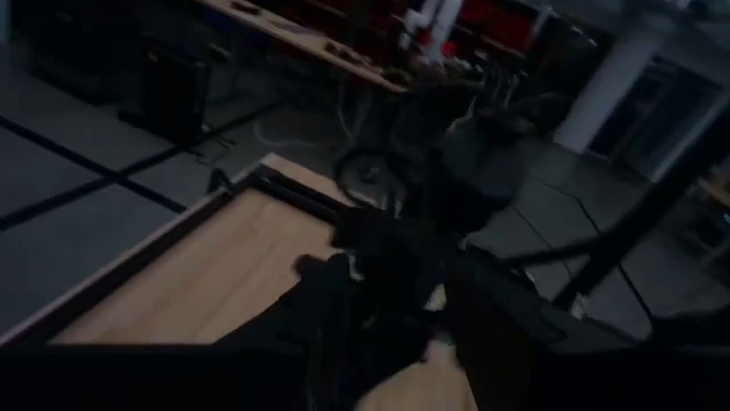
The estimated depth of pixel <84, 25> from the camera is 93 in.
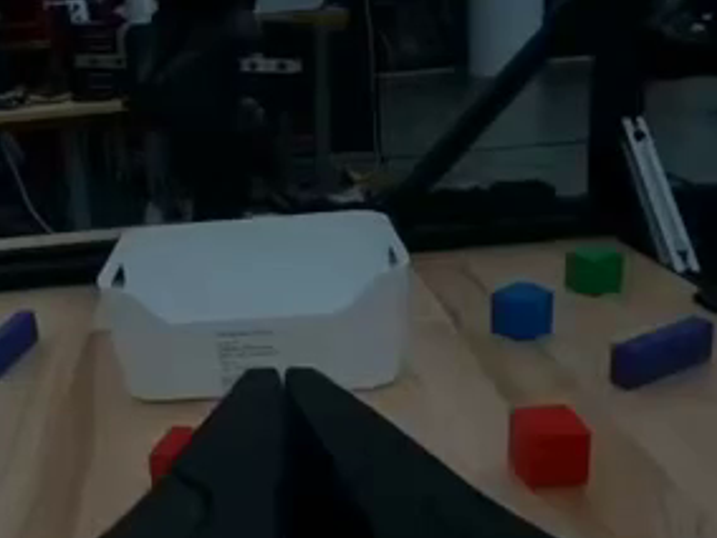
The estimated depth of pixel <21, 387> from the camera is 21 in.
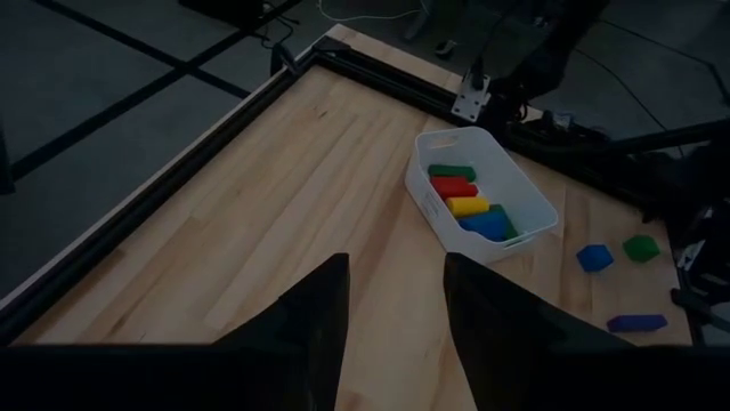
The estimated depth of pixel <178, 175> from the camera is 19 in.
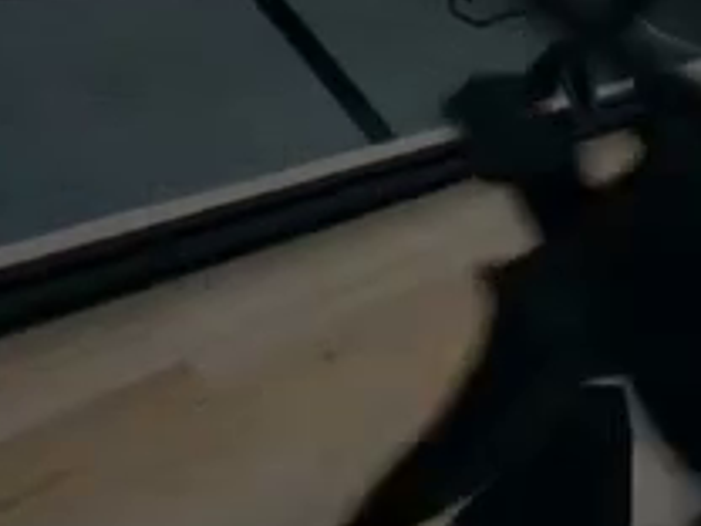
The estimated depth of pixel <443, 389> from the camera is 22 in.
